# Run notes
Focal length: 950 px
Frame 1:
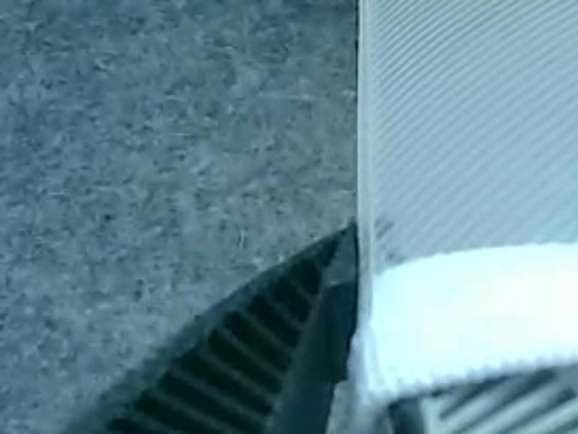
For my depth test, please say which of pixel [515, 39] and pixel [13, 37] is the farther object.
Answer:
pixel [13, 37]
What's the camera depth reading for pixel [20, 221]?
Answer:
29.0 centimeters
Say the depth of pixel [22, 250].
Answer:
28.9 centimeters
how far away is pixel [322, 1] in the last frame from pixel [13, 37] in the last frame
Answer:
9.4 centimeters
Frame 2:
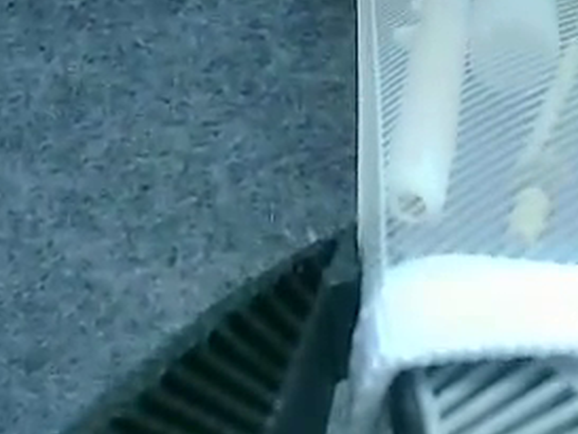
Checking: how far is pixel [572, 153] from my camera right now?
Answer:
24.1 centimeters
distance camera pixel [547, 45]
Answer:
25.8 centimeters
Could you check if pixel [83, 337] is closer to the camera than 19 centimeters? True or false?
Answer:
false
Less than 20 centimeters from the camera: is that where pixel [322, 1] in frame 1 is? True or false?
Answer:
false
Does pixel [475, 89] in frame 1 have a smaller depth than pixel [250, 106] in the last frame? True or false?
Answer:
true
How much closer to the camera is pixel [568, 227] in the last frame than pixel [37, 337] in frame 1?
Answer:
5.5 centimeters
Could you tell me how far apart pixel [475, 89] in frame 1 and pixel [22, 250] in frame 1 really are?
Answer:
14.0 centimeters
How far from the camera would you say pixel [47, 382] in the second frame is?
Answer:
28.3 centimeters
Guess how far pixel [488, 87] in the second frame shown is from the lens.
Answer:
25.1 centimeters
